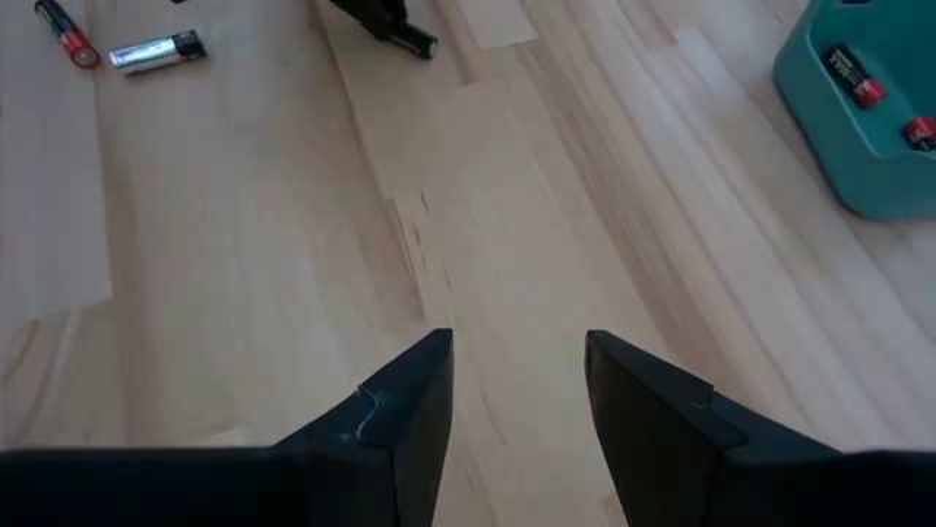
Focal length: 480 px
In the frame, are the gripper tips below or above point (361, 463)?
above
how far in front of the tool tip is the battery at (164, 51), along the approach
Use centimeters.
20.9
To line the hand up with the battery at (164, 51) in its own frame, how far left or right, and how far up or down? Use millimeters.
left by 193, then up by 76
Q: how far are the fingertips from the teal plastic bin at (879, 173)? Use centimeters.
26.7
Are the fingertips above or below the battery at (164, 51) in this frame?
below
